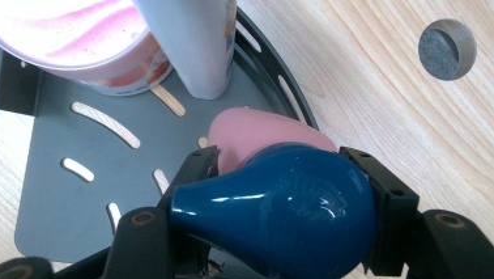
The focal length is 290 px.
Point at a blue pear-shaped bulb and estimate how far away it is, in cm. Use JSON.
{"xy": [285, 212], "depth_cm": 7.3}
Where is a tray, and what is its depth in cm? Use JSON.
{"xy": [63, 231], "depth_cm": 20.2}
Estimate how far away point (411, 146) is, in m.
0.227
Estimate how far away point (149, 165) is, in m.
0.208
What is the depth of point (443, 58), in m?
0.230
